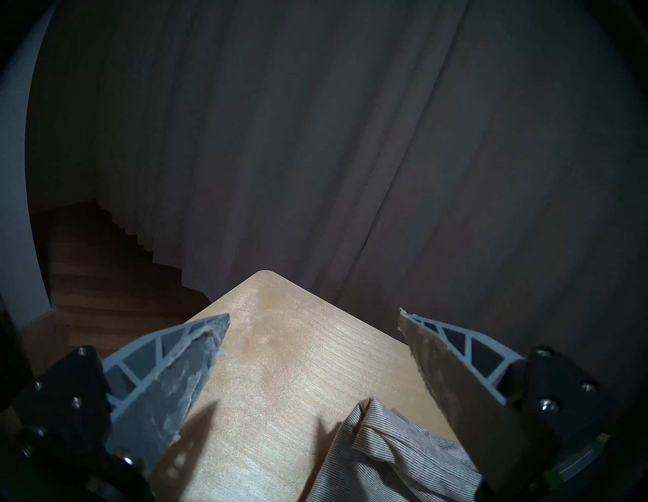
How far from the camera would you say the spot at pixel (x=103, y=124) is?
It's 119.3 centimeters away.
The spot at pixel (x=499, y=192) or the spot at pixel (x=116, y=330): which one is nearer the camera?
The spot at pixel (x=499, y=192) is closer to the camera.
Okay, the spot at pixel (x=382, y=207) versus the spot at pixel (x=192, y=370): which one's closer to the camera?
The spot at pixel (x=192, y=370) is the nearer one.
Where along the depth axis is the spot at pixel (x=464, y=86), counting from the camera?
59.9 centimeters.
